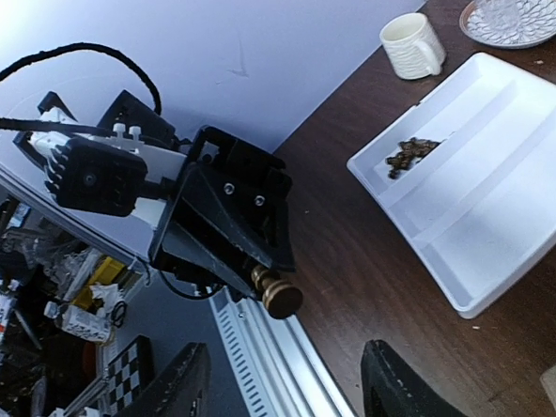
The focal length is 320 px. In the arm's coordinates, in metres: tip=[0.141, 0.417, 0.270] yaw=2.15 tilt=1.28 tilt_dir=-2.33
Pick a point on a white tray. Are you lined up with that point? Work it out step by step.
White tray: pixel (487, 203)
Spot straight below the gripper: (447, 393)
Offset right in the image: about 0.105 m
Offset up in the image: about 0.183 m
Image right, in the arm's axes = (cos(yaw), sin(yaw)) = (cos(2.15), sin(2.15)) = (-0.547, 0.837)
Image up, in the arm's axes = (-sin(yaw), cos(yaw)) = (-0.837, -0.547)
Move = offset right * image right + offset up * image up = 0.105 * (-0.547, 0.837) + 0.183 * (-0.837, -0.547) = (-0.211, -0.012) m
New position = tip + move = (0.141, 0.417) + (-0.211, -0.012) = (-0.070, 0.405) m
Length of the move = sqrt((-0.211)^2 + (-0.012)^2) = 0.211 m
Lined up (within 0.02 m)? 0.211 >= 0.02, so no
